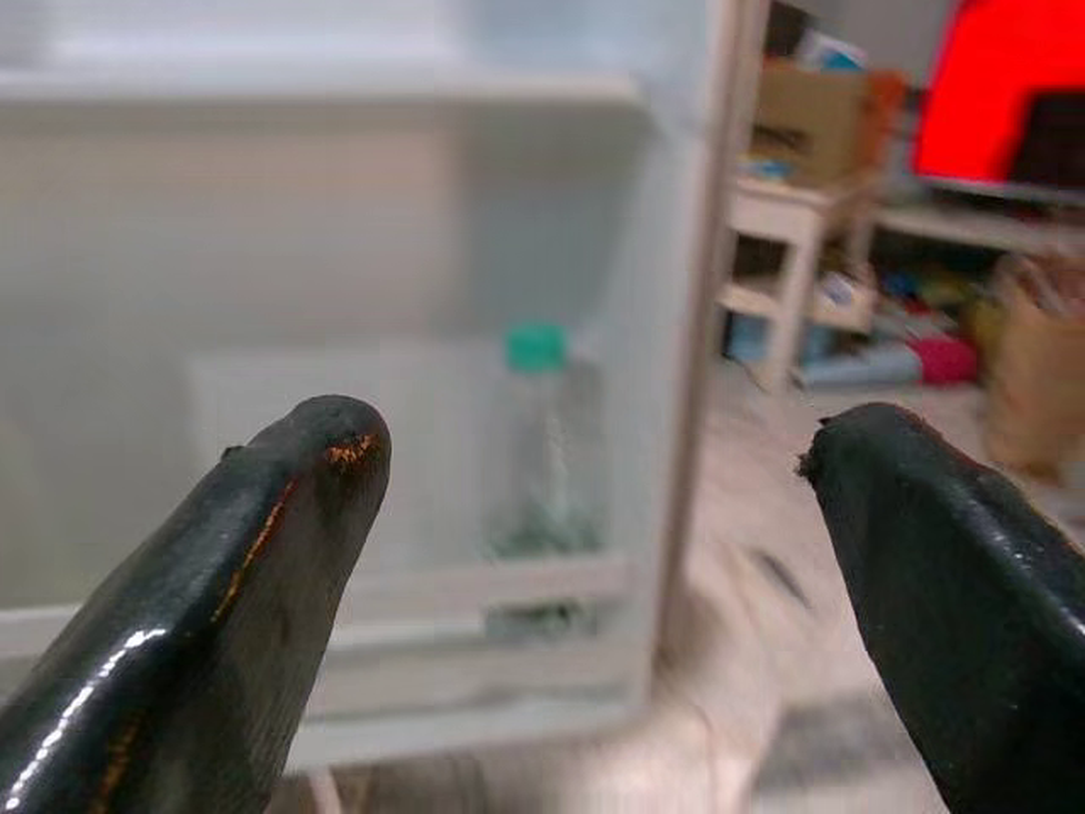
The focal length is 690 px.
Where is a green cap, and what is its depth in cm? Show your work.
Pixel: (533, 346)
Opposite edges: (506, 347), (565, 347)
Size in the image = 565 - 506 = 59 px
True size ≈ 2.9 cm
Distance = focal length * true size / size in the image = 690 * 2.9 / 59 = 33.9 cm
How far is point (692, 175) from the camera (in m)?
0.252
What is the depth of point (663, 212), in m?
0.270
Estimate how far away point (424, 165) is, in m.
0.303
